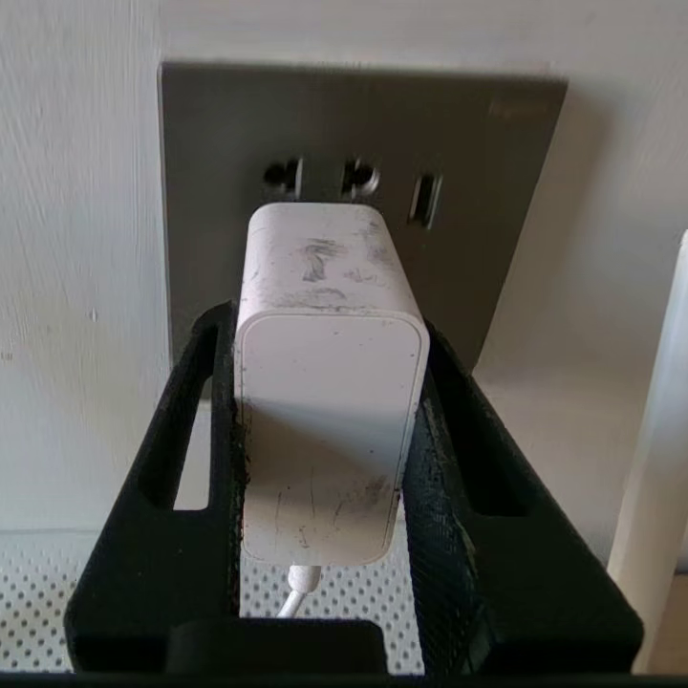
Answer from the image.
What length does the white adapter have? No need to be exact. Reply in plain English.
7cm, roughly.

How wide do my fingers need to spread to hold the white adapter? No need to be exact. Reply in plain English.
3cm wide.

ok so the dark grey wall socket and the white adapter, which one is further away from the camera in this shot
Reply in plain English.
It's the dark grey wall socket.

